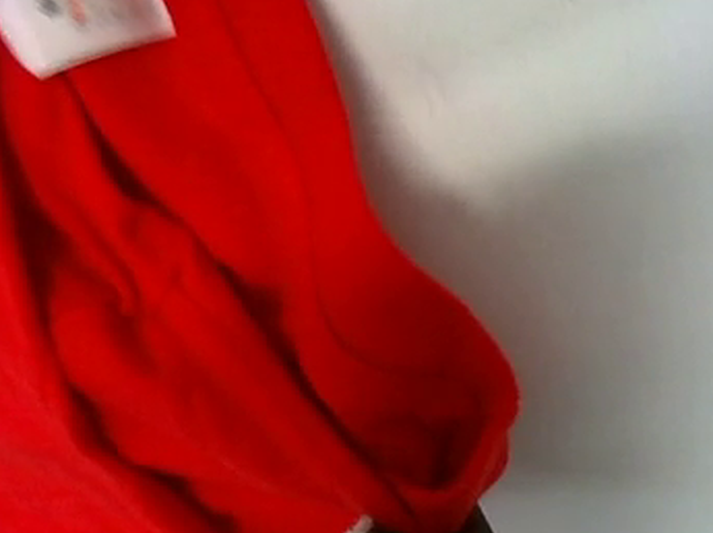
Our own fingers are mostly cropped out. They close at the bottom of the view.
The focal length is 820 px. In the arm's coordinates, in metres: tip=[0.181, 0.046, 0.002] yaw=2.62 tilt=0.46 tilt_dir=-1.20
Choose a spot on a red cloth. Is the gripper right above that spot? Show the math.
Red cloth: at (100, 346)
Where the gripper would land: (429, 489)
Error right in the image ≈ -0.070 m
Error up in the image ≈ 0.019 m
Image right, in the arm's axes = (cos(yaw), sin(yaw)) = (cos(2.62), sin(2.62)) = (-0.867, 0.498)
Image up, in the arm's axes = (-sin(yaw), cos(yaw)) = (-0.498, -0.867)
Move = error right × image right + error up × image up = -0.070 × (-0.867, 0.498) + 0.019 × (-0.498, -0.867) = (0.051, -0.051) m
Target = tip + move = (0.181, 0.046) + (0.051, -0.051) = (0.232, -0.005) m
Length of the move = √(0.051² + (-0.051)²) = 0.072 m
Lined up (within 0.02 m)? 0.072 ≥ 0.02, so no
